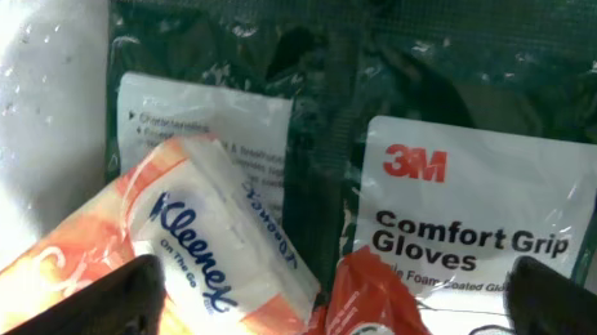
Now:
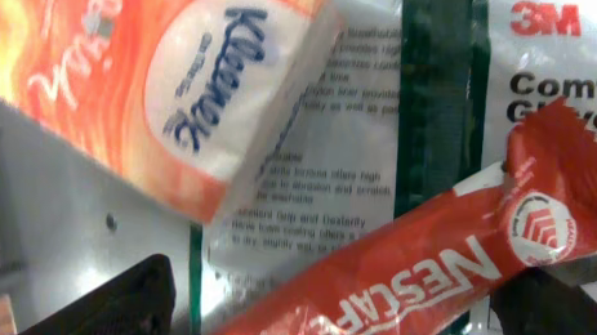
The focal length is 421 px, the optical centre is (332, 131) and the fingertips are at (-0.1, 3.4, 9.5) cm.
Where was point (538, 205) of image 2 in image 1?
out of view
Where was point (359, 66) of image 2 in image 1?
[249, 178]
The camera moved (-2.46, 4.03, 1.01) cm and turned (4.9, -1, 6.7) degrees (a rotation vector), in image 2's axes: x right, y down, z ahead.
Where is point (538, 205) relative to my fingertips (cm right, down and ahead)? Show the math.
Match in image 1: out of view, so can't triangulate
Depth: about 8.1 cm
Right of the camera = (x - centre x) * depth / focal length = (538 - 332) * 8.1 / 421 = 4.0 cm
Down from the camera = (y - centre y) * depth / focal length = (205 - 131) * 8.1 / 421 = 1.4 cm
From the fingertips = (right, down, depth) - fingertips = (4.0, 1.4, 8.1) - (-0.1, 3.4, 9.5) = (4.1, -2.0, -1.4) cm
Is that point where the fingertips would close? no
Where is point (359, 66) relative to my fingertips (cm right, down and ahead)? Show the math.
Match in image 1: (249, 178)
Lens distortion: small
Without the rotation = (249, 178) rotated by (-4.9, 1, -6.7) degrees = (264, 224)
Disparity in y = 224 - 66 = 158 px
Pixels from centre = 224 - 131 = 93 px
Depth = (focal length * move down - pixels from centre * move ahead) / disparity = (421 * 4.03 - 93 * 1.01) / 158 = (1696.63 - 93.93) / 158 = 1602.7 / 158 = 10.1 cm
Right of the camera = (x - centre x) * depth / focal length = (359 - 332) * 10.1 / 421 = 0.6 cm
Down from the camera = (y - centre y) * depth / focal length = (66 - 131) * 10.1 / 421 = -1.6 cm
From the fingertips = (right, down, depth) - fingertips = (0.6, -1.6, 10.1) - (-0.1, 3.4, 9.5) = (0.7, -5.0, 0.6) cm
Is that point where the fingertips would close? no
